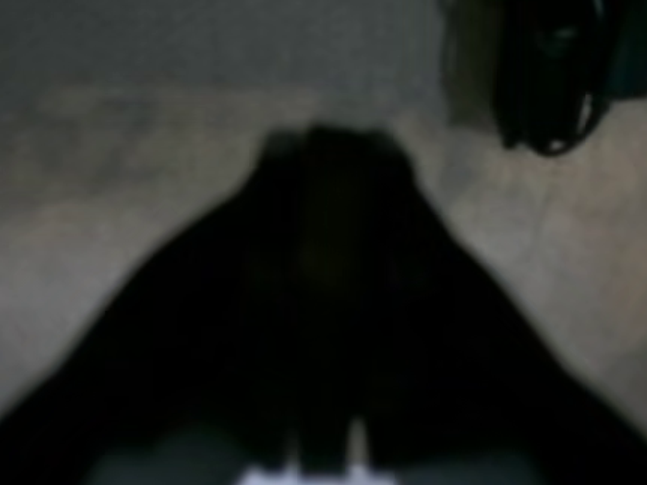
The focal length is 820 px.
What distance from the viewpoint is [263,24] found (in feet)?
2.229

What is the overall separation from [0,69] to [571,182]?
0.534 meters

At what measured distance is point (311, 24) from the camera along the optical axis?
0.678 meters

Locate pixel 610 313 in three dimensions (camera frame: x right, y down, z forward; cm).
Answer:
(31.2, 7.7, 89.6)

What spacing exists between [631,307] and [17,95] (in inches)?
26.02

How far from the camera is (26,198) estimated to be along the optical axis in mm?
814

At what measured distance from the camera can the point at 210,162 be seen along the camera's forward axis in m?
0.780

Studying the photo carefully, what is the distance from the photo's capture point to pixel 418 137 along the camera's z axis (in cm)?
75.1

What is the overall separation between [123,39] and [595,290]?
0.542 metres

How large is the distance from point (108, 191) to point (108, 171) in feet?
0.083

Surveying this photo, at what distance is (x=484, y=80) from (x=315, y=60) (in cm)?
14.7

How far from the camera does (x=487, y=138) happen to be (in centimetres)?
75.0

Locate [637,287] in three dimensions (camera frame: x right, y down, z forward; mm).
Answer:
(331, 48, 867)

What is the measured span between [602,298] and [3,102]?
2.084ft

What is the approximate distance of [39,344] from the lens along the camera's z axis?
3.154 feet

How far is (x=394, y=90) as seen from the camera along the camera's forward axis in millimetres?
719

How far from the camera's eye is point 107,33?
68.8 cm

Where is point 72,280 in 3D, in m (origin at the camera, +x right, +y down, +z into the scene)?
(-0.274, 0.041, 0.888)
